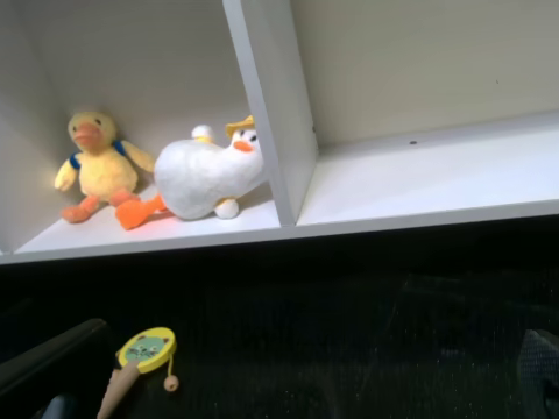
### How far away is the rattle at x=142, y=354 from the hand's fingertips in centimeters? No need to be exact.
28 cm

### How far must the end effector move forward until its tips are level with the duck at x=97, y=164 in centimeters? No need to be exact.
30 cm

### How much lateral travel brings the tool tip in line with the duck at x=97, y=164 in centimeters? No need to be exact.
24 cm left

